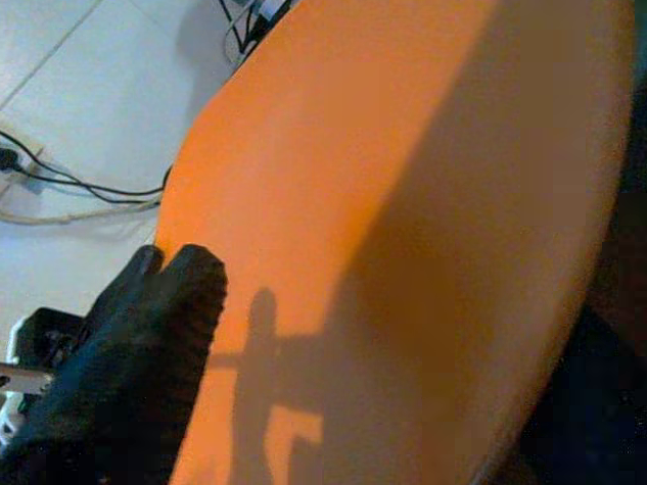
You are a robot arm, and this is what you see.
depth of the spot at pixel (104, 162)
In centimeters, please.
About 66.2cm.
How much is the distance from the spot at pixel (84, 199) to the spot at pixel (150, 368) in centimeters?
About 70.0cm.
In this picture, how far from the camera is the spot at pixel (202, 48) in centimeters?
About 69.4cm.
For the spot at pixel (84, 199) and the spot at pixel (160, 376), whose distance to the camera is larger?
The spot at pixel (84, 199).
For this image, determine the depth of the spot at pixel (56, 400). In centimeters, please.
About 5.7cm.
